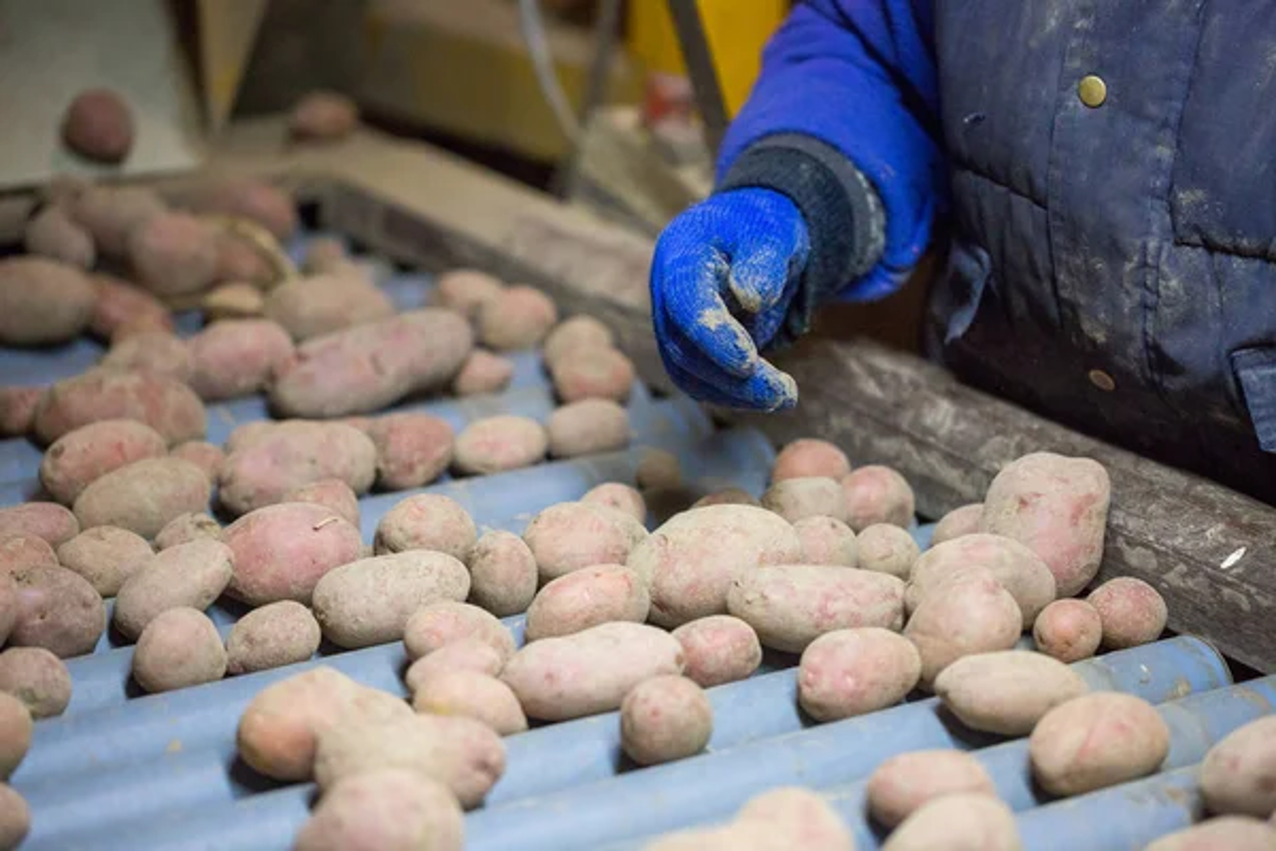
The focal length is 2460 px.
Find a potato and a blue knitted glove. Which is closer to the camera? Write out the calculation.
Potato: pixel (373, 364), depth: about 160.8 cm
Blue knitted glove: pixel (728, 296), depth: about 142.7 cm
Compare the depths: 142.7 < 160.8
Answer: blue knitted glove
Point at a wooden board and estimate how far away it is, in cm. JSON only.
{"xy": [828, 377], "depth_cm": 159.9}
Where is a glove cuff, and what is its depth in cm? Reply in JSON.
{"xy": [821, 211], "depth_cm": 149.9}
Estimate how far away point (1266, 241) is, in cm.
133.5
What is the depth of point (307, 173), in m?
2.032
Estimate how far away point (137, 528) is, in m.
1.428
